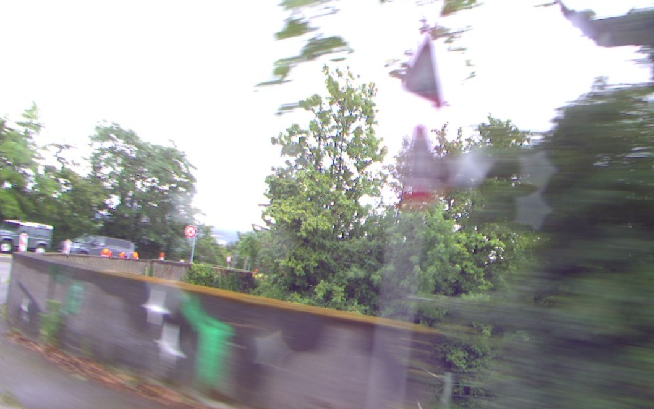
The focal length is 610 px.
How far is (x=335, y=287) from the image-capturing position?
29588 millimetres

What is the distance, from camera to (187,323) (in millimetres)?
6295

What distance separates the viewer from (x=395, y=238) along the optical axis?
97.0 ft

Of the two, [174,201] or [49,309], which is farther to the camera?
[174,201]

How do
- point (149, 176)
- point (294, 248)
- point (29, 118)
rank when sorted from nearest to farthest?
point (294, 248) → point (29, 118) → point (149, 176)

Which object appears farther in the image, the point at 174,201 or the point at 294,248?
the point at 174,201

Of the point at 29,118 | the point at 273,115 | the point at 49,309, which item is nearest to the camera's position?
the point at 273,115

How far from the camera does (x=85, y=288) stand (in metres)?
7.67

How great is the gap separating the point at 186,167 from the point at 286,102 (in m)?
47.6

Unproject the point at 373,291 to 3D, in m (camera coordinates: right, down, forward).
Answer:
(2.73, 4.79, 34.70)

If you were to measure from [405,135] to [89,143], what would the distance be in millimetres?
52458

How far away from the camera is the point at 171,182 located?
49205 mm

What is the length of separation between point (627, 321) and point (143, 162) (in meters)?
47.5

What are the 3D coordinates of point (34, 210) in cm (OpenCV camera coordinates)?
(-1913, 55, 4343)

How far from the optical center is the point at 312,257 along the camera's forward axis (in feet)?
97.9

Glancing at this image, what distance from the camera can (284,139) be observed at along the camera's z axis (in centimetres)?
3710

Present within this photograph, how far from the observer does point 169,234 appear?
5082 cm

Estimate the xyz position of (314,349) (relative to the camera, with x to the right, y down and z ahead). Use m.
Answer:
(-0.10, 1.24, 5.39)

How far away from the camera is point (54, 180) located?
44.2 meters

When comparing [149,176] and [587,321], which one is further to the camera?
[149,176]

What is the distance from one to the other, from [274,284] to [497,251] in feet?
53.3

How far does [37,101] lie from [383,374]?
4303cm

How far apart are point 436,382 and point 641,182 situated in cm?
231
